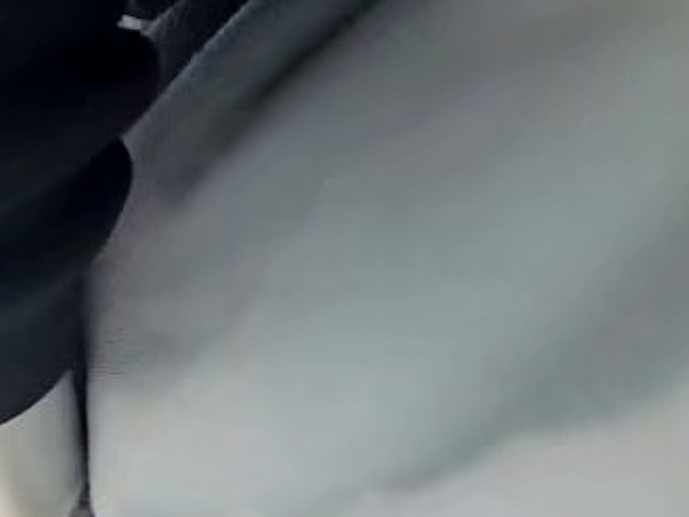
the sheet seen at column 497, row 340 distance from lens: 8 centimeters
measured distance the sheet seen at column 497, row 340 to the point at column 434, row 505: 2 centimeters
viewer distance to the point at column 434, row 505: 9 centimeters
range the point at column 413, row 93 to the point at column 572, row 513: 5 centimeters
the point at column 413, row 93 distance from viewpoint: 8 centimeters
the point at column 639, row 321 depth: 8 centimeters
